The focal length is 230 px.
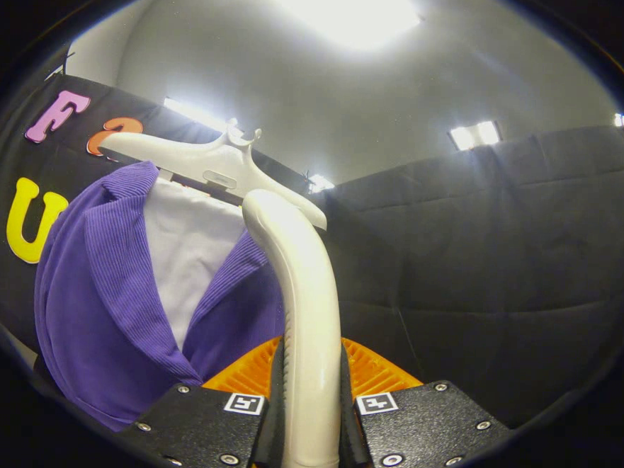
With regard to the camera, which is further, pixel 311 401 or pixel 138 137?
pixel 138 137

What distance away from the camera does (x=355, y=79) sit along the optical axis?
4.993 feet

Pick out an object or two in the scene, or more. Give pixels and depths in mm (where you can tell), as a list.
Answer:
- white garment steamer [304,292]: 121 mm
- white shirt [187,255]: 240 mm
- purple ribbed jacket [99,305]
- white hanger [205,160]
- black quilted cloth wall [489,255]: 456 mm

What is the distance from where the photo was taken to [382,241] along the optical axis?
0.75 metres

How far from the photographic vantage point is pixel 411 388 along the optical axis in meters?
0.06

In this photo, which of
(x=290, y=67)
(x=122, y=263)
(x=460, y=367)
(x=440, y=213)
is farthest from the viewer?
(x=290, y=67)

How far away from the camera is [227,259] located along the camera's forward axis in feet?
0.80

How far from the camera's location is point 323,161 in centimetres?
283.7

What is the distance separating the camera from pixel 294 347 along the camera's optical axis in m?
0.10

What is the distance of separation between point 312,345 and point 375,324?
60.6 centimetres

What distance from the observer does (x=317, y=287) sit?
0.405 ft

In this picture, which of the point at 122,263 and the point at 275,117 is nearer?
the point at 122,263

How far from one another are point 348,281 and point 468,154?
0.66 meters

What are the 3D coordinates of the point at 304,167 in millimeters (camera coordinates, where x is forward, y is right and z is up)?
(3041, -96, 1039)

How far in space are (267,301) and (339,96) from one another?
2157 mm

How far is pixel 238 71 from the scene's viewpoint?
58.25 inches

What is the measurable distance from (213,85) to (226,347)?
2442 mm

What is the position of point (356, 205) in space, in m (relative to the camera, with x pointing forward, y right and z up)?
(0.933, 0.183, 0.133)
